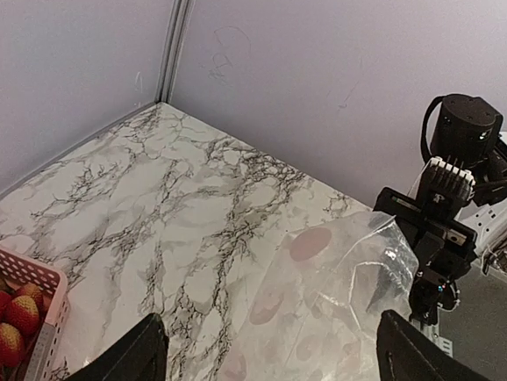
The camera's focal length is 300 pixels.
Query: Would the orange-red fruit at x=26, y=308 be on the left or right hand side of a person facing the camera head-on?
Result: right
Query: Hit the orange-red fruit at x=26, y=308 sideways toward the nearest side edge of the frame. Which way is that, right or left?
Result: left
